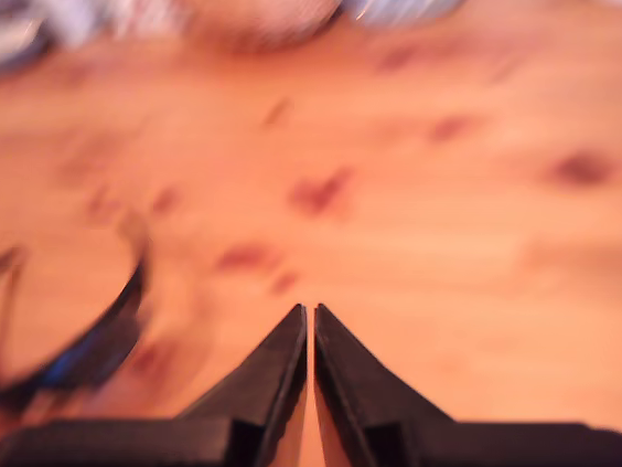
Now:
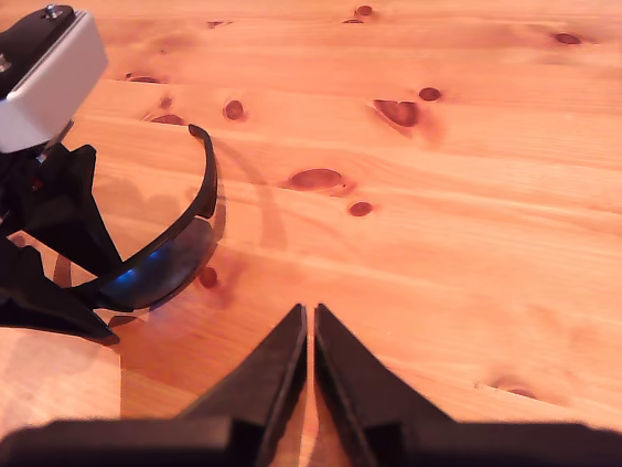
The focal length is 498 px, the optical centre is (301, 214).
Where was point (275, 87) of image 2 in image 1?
[200, 180]
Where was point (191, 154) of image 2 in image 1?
[120, 246]
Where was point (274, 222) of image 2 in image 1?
[202, 304]
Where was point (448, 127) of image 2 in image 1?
[355, 206]
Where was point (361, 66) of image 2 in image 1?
[277, 158]
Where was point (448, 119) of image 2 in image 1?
[354, 200]
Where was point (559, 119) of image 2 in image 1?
[446, 194]
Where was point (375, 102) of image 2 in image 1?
[292, 188]
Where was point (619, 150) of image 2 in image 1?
[495, 217]
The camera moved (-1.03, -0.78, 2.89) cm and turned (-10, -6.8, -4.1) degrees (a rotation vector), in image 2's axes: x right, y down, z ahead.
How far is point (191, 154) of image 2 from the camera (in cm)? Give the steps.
In image 1: (120, 246)
Lens distortion: small
With the camera's turn undone = (120, 246) rotated by (10, 6.8, 4.1) degrees = (185, 149)
Shift in x = 185 - 191 = -6 px, too small to triangulate
Depth by eye ≈ 37.5 cm
